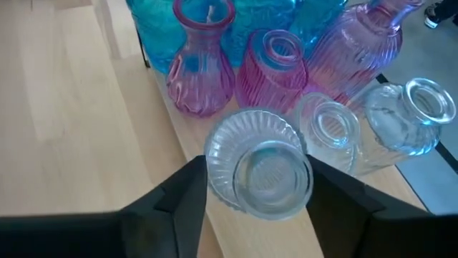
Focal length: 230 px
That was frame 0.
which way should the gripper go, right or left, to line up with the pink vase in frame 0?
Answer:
right
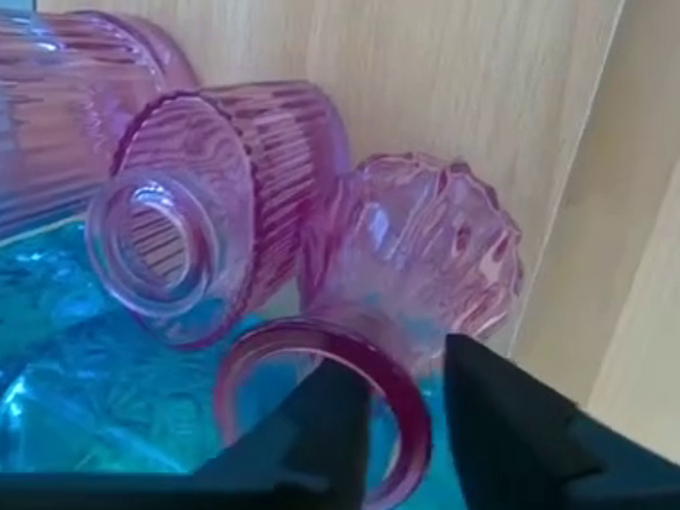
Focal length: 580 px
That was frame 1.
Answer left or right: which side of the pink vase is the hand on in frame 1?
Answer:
right
